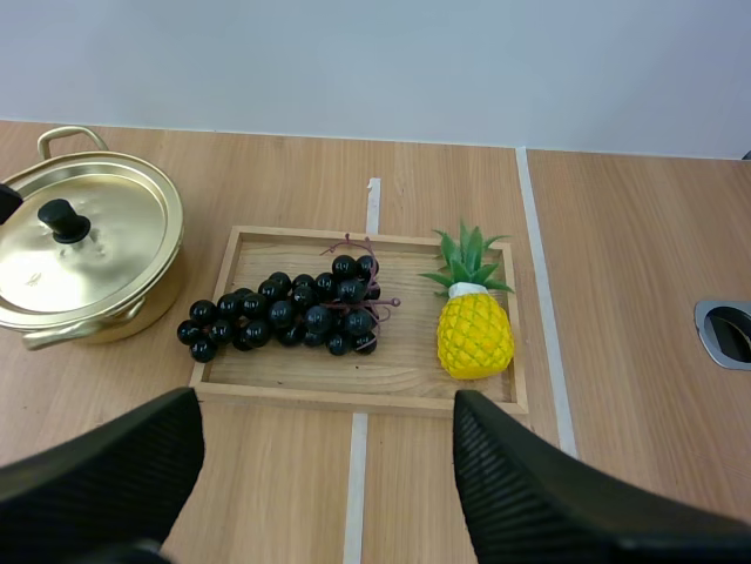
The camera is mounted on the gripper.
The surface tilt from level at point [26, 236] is 10°.
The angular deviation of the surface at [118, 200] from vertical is 78°.
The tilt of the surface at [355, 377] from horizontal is 1°.
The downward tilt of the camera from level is 60°.
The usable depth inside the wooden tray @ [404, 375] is 1.6 cm.
